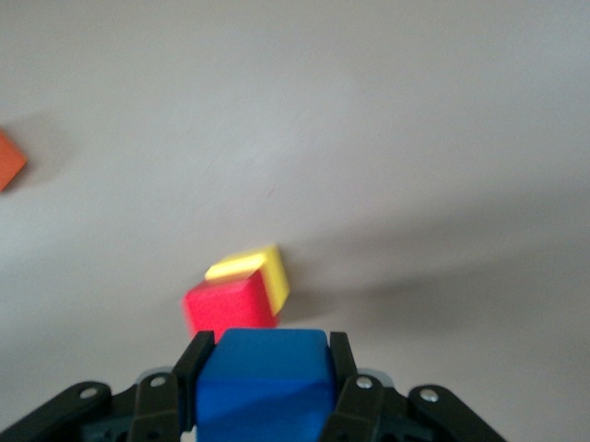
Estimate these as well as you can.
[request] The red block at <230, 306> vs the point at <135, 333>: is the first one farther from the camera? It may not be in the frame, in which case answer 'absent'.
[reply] No.
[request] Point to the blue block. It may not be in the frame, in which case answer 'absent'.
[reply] <265, 378>
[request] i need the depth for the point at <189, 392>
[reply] Looking through the camera, the point at <189, 392> is about 12.1 centimeters away.
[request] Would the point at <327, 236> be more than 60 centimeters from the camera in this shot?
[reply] No.
